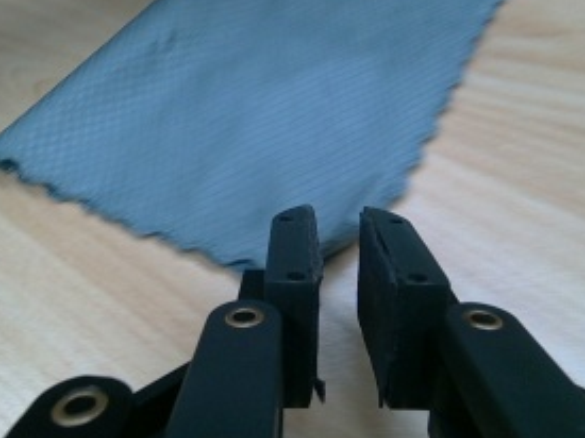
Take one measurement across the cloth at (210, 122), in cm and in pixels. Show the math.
Actual size ≈ 14.5 cm
Edges: (15, 122), (435, 122)
Size in the image = 435 - 15 = 420 px
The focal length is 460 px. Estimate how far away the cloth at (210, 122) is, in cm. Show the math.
Depth = focal length × actual size / size in the image = 460 × 14.5 / 420 = 15.9 cm
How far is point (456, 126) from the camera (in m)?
0.150
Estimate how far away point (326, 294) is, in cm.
12.2
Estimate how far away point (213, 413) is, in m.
0.053
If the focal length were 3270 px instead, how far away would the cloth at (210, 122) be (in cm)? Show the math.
Depth = focal length × actual size / size in the image = 3270 × 14.5 / 420 = 112.9 cm
